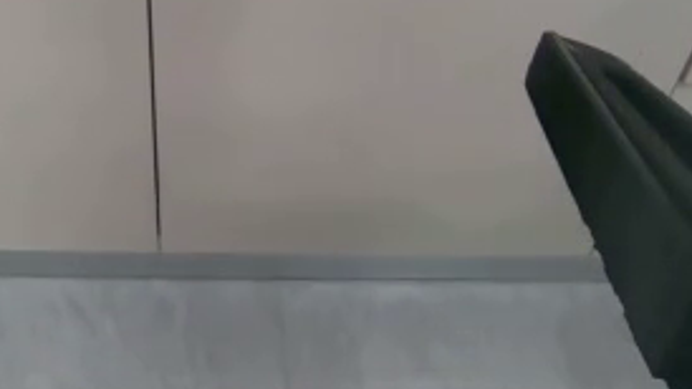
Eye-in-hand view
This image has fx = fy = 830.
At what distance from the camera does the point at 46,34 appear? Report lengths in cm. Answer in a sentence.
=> Relative to the camera, the point at 46,34 sits at a depth of 56.5 cm.
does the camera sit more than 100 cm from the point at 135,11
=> No
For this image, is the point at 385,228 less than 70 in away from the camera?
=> Yes
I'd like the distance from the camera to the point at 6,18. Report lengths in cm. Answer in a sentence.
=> The z-distance from the camera to the point at 6,18 is 54.9 cm.
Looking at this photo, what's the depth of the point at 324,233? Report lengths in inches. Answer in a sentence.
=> In this image, the depth of the point at 324,233 is roughly 30.2 in.
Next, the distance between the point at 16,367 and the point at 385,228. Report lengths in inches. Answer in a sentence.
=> The distance of the point at 16,367 from the point at 385,228 is about 14.8 in.
